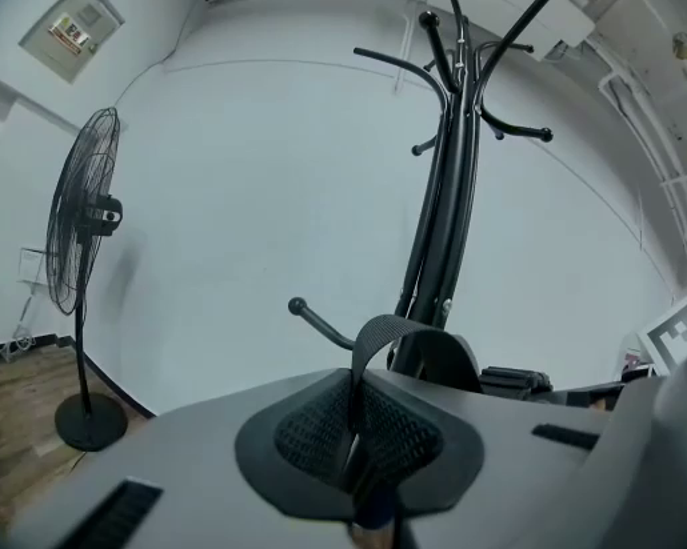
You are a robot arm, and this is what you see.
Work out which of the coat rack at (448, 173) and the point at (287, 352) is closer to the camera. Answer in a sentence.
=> Between the coat rack at (448, 173) and the point at (287, 352), the lens is nearest to the coat rack at (448, 173).
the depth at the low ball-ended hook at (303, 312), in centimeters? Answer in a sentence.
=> The low ball-ended hook at (303, 312) lies at roughly 22 centimeters from the camera.
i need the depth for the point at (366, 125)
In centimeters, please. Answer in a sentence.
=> From the viewpoint of this photo, the point at (366, 125) is 79 centimeters away.
